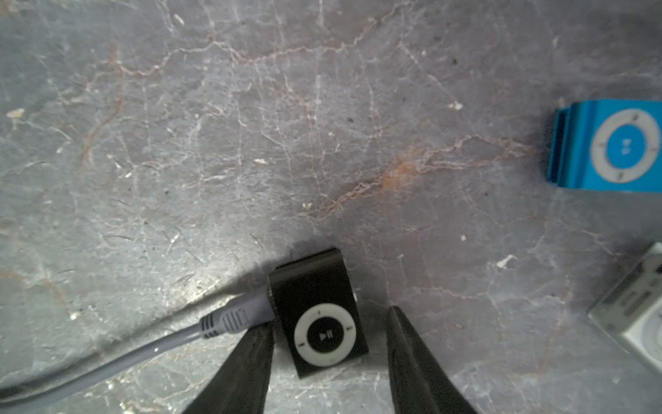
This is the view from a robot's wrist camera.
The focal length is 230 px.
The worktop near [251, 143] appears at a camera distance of 9.0 centimetres.
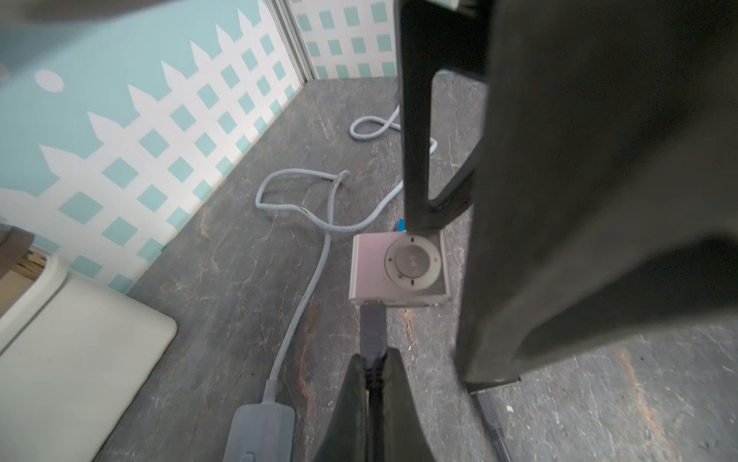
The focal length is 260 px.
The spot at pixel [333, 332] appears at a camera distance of 25.8 centimetres.
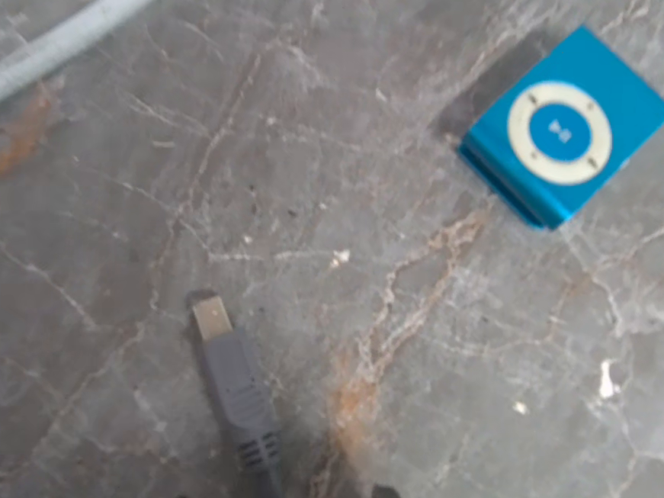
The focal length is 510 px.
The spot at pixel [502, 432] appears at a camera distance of 11.4 centimetres.
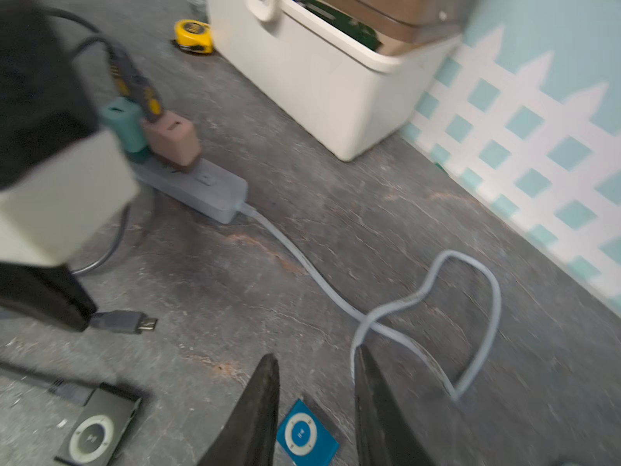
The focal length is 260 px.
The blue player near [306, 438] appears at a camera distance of 18.8 centimetres.
